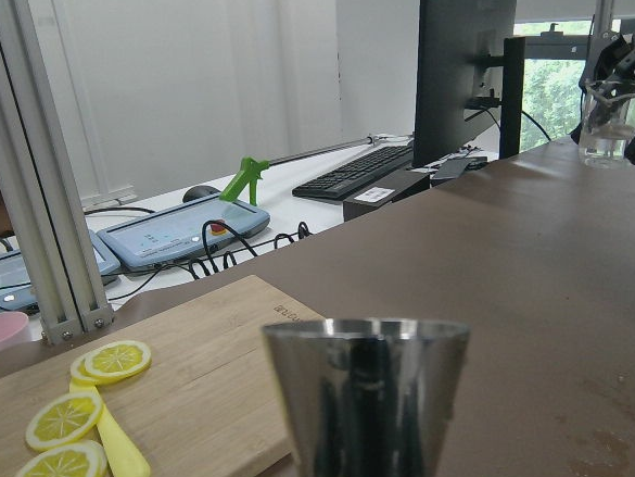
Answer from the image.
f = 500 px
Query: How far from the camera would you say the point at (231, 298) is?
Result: It's 56.6 cm away.
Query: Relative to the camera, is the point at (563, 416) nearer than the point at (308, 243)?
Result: Yes.
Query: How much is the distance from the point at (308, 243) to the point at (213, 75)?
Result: Roughly 214.1 cm.
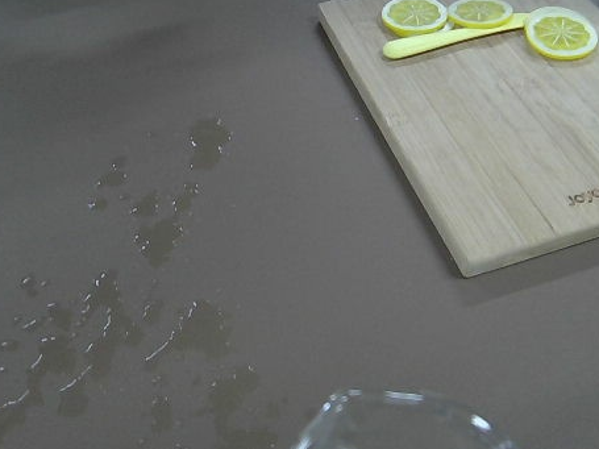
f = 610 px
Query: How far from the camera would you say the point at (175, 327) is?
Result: It's 38.9 cm away.
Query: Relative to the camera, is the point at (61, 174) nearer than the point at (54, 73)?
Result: Yes.
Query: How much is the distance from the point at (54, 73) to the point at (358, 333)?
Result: Roughly 39.3 cm.
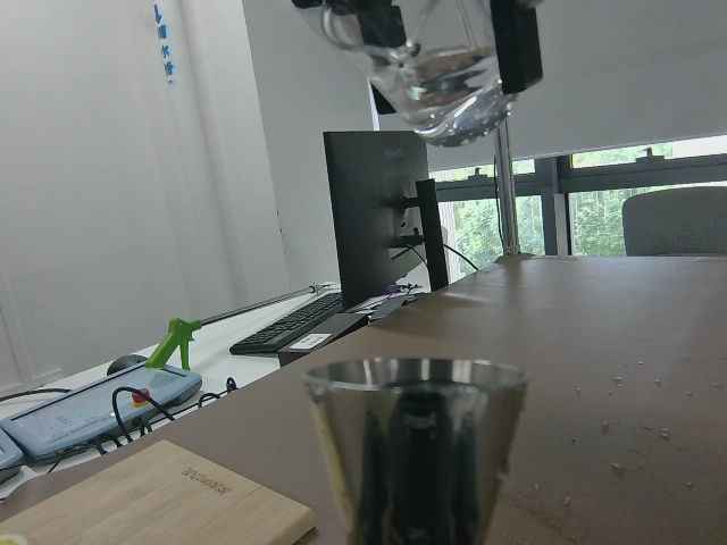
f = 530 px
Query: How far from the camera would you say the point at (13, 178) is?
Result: It's 217.5 cm away.
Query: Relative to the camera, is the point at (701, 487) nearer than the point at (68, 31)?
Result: Yes.
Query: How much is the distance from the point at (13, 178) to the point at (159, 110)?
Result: Roughly 73.5 cm.
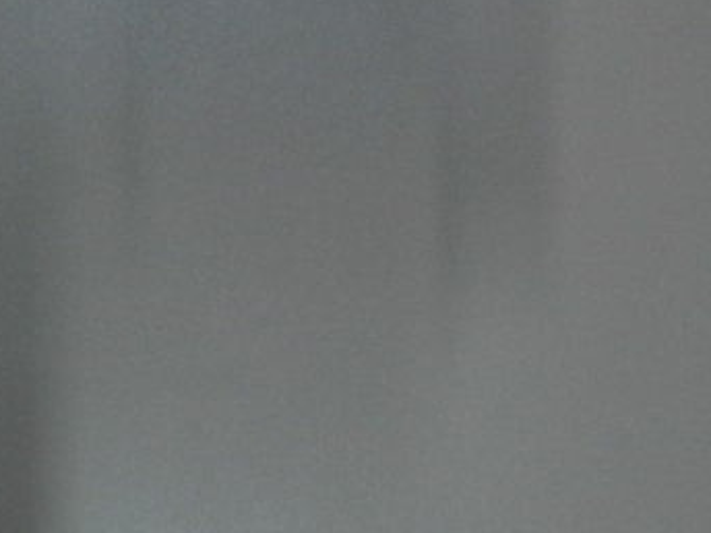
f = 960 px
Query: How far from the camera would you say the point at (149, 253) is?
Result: It's 30.2 cm away.
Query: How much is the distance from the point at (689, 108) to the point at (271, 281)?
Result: Roughly 14.8 cm.
